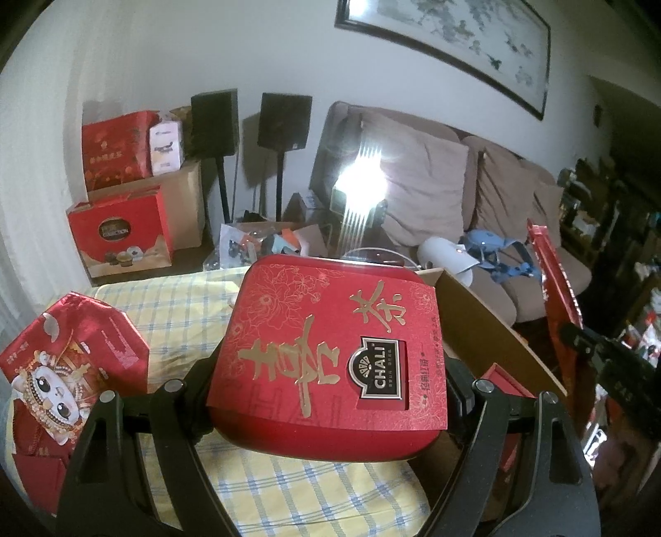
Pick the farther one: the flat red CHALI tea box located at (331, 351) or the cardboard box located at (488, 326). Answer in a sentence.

Between the cardboard box located at (488, 326) and the flat red CHALI tea box located at (331, 351), the one that lies farther from the camera is the cardboard box.

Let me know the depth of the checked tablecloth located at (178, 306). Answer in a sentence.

The checked tablecloth located at (178, 306) lies at roughly 34.0 cm from the camera.

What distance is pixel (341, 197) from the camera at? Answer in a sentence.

The camera's distance to pixel (341, 197) comes out to 66.5 cm.

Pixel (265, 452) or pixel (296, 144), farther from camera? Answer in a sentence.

From the camera's viewpoint, the farther of pixel (265, 452) and pixel (296, 144) is pixel (296, 144).

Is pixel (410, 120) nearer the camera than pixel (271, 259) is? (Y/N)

N.

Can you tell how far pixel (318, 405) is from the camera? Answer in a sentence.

The camera sees pixel (318, 405) at a depth of 6.4 cm.

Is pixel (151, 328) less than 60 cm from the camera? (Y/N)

Y.

